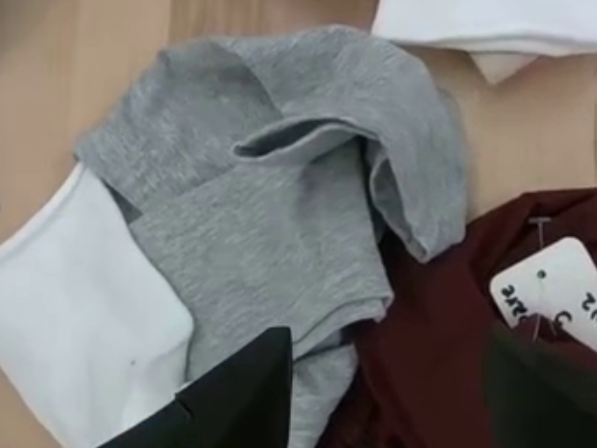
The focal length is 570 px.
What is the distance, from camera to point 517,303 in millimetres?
190

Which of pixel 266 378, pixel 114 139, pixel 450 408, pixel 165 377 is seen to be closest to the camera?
pixel 266 378

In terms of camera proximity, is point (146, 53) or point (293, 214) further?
point (146, 53)

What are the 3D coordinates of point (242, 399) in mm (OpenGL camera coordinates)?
(-7, -23, -73)

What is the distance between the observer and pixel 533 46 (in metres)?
0.209

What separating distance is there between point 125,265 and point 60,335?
38 millimetres

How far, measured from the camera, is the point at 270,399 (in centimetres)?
8.3

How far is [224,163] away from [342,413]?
11.0cm

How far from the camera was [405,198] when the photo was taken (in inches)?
7.02

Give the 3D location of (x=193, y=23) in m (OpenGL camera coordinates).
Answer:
(-0.046, 0.088, -0.256)

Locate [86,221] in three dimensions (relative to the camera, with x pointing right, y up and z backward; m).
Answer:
(-0.086, 0.001, -0.236)

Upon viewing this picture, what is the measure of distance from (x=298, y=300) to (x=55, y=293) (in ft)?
0.351

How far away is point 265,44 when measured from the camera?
21.0 cm

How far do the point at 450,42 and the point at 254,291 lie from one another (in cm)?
11.9

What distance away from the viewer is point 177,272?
222mm

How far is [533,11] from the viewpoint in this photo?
0.206m

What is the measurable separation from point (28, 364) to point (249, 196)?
0.112 m

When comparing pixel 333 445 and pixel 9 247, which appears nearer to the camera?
pixel 333 445

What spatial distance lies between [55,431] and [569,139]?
0.772 feet

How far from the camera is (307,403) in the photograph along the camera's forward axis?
0.187m

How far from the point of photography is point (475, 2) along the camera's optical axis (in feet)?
0.696

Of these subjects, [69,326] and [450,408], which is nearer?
[450,408]

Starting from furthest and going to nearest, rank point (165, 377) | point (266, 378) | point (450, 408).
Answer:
point (165, 377)
point (450, 408)
point (266, 378)
